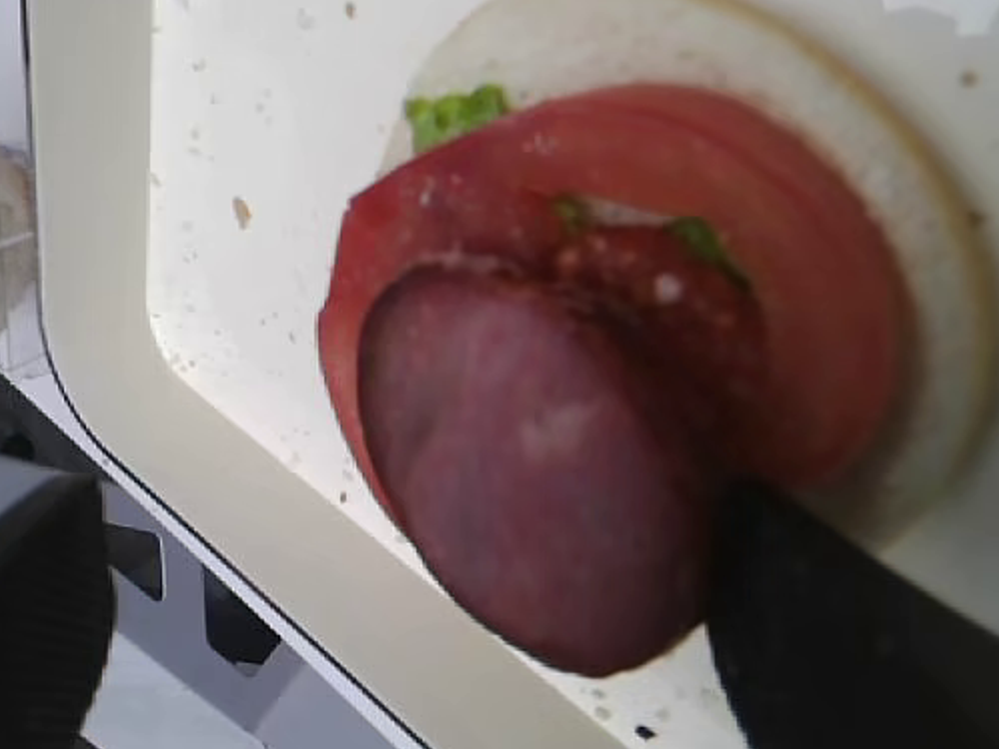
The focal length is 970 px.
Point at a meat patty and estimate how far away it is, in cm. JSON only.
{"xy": [537, 473], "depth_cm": 11.7}
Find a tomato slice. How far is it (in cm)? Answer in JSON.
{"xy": [827, 243], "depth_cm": 10.9}
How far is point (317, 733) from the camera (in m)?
0.444
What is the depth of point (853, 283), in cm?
11.0
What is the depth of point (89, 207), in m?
0.225
